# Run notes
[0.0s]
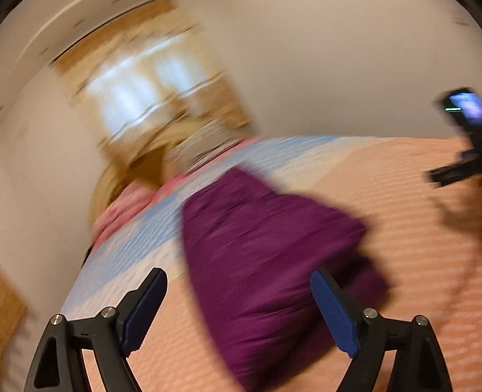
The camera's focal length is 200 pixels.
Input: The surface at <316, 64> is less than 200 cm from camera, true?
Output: Yep.
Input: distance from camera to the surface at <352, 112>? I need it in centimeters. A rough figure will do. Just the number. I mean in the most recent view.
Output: 131
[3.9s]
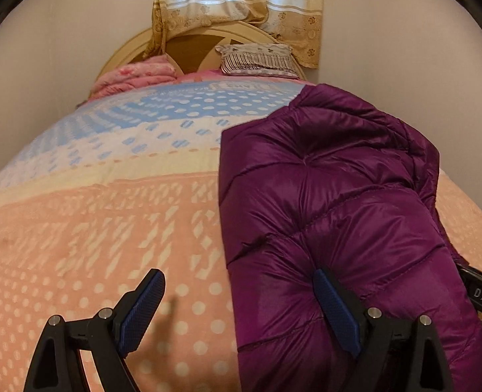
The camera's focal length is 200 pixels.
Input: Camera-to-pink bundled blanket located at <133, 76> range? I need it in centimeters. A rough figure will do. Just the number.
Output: 97
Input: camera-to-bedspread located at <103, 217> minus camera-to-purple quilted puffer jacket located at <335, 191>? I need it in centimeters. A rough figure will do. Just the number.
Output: 6
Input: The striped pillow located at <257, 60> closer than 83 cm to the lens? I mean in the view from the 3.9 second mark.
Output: Nope.
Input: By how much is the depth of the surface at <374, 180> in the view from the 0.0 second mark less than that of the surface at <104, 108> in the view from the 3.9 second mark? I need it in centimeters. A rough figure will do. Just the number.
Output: 30
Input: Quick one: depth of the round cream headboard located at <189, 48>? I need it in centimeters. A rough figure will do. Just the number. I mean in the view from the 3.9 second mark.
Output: 125
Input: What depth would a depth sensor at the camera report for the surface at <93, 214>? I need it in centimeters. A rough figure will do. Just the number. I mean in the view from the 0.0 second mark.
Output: 161
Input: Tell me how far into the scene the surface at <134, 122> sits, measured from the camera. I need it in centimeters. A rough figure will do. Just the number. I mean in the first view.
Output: 158
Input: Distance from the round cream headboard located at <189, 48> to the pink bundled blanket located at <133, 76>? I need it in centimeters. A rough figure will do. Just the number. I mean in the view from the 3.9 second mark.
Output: 56
